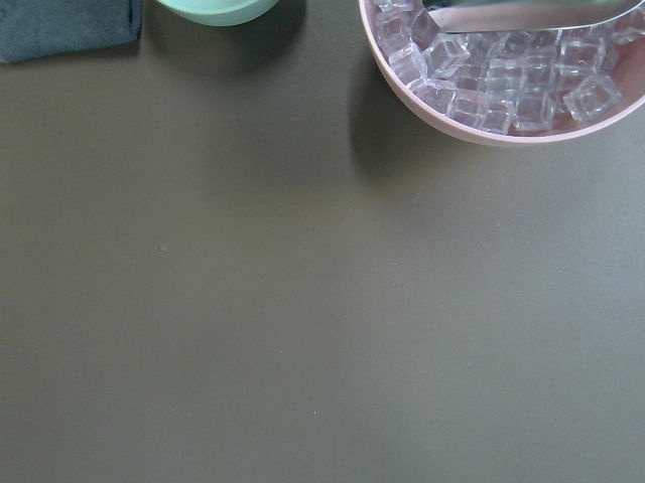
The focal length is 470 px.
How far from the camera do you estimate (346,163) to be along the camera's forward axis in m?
0.375

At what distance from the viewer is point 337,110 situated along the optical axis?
0.378m

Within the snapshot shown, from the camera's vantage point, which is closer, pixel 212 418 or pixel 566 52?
pixel 566 52

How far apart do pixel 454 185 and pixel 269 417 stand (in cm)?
23.4

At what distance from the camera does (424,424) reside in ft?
1.177

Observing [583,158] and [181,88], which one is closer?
[583,158]

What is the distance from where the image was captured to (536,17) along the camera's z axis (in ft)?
0.956

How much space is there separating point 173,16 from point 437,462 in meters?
0.420

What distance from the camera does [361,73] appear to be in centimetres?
37.9

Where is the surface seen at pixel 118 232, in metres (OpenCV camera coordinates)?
(-0.170, -0.006, 0.386)

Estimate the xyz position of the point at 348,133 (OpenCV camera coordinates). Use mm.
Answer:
(20, -86, 376)

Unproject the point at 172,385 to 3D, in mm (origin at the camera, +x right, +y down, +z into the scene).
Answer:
(-122, 118, 376)

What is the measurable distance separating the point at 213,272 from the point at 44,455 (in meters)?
0.205

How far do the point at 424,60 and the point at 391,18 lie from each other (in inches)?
1.46

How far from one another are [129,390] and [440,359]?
251 millimetres

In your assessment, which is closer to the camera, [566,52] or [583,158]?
[566,52]

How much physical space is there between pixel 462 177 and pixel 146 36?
28.8 cm

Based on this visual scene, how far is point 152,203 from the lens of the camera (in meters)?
0.385

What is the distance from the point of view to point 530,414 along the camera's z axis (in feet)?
1.159

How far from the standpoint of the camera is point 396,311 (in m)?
0.365

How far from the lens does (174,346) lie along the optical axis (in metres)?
0.377
